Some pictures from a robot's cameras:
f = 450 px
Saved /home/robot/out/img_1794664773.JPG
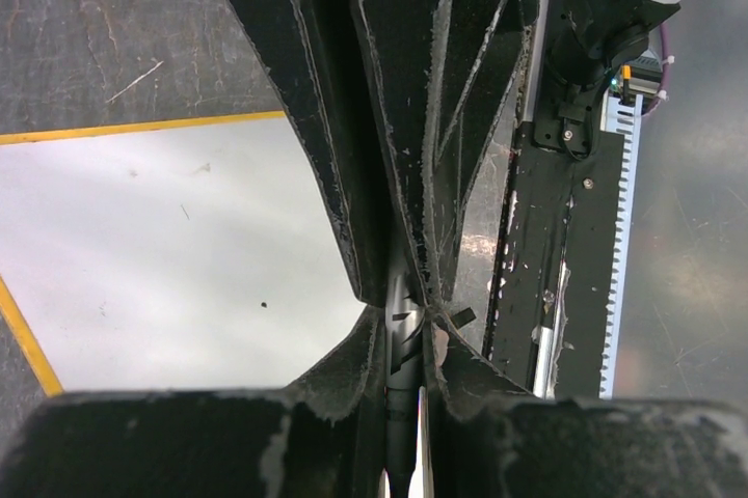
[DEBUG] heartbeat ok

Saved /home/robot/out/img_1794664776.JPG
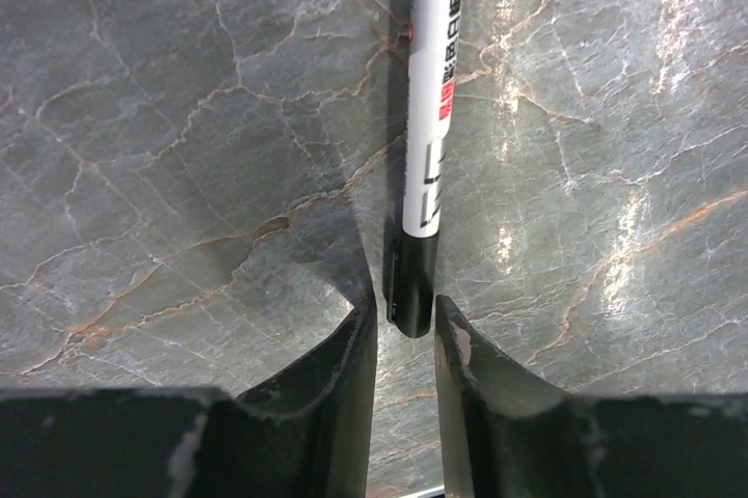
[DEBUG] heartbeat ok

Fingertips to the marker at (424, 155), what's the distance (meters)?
0.058 m.
